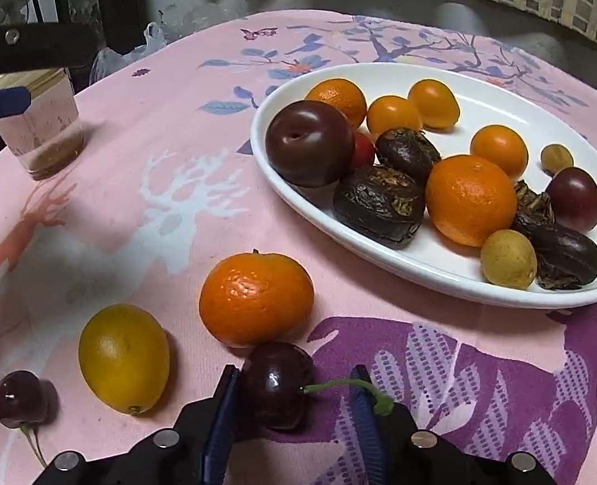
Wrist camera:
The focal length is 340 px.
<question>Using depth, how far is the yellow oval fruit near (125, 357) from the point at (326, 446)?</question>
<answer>It comes to 3.0 inches.</answer>
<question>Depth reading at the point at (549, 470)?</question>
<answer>That's 3.3 inches.</answer>
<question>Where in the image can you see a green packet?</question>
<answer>I can't find the green packet in this picture.</answer>
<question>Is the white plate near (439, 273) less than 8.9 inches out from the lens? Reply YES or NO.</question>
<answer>YES</answer>
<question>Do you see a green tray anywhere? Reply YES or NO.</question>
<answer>NO</answer>
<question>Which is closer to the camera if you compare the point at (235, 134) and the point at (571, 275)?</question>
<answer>It's the point at (571, 275).</answer>
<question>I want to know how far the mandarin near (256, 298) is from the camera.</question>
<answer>Its depth is about 4.4 inches.</answer>
